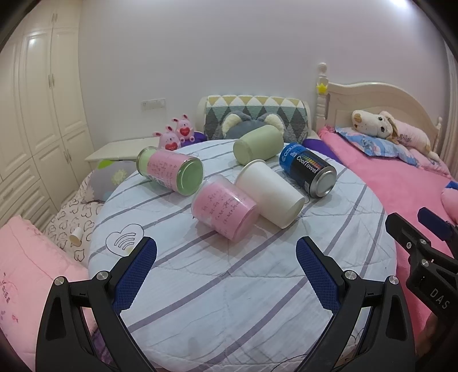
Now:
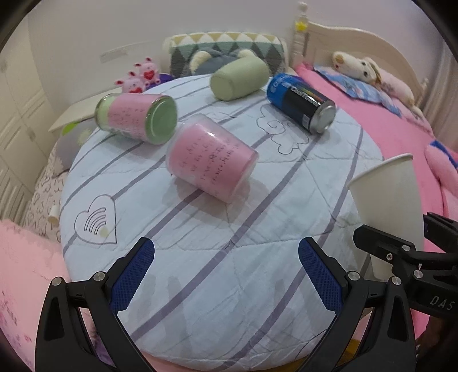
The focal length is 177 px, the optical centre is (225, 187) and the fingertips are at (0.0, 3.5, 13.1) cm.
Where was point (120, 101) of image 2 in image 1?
[159, 155]
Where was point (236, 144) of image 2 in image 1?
[244, 197]
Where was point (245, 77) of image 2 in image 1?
[262, 145]
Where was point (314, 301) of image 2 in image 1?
[289, 328]
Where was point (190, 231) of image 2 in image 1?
[198, 260]
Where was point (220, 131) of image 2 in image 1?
[233, 188]
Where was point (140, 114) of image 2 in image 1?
[173, 169]
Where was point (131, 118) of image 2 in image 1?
[166, 171]
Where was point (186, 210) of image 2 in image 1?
[200, 244]
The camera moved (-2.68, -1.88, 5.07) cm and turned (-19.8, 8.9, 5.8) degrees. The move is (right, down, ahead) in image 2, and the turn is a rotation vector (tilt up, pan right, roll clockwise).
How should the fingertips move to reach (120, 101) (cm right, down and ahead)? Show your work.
Match in image 1: (159, 155)
Lens distortion: too large to triangulate
Estimated depth ~ 19.2 cm
Right of the camera ~ -14.5 cm
Down from the camera ~ -12.0 cm
From the fingertips = (right, down, depth) - fingertips = (-14.5, -12.0, 19.2) - (0.0, 3.5, 13.1) = (-14.5, -15.5, 6.1) cm
Would closing now pinch that exact spot? no
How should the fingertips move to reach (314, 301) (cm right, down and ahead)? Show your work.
Match in image 1: (289, 328)
Lens distortion: too large to triangulate
Estimated depth ~ 11.2 cm
Right of the camera ~ 7.5 cm
Down from the camera ~ 9.5 cm
From the fingertips = (right, down, depth) - fingertips = (7.5, 9.5, 11.2) - (0.0, 3.5, 13.1) = (7.5, 6.0, -1.9) cm
Would closing now pinch that exact spot? no
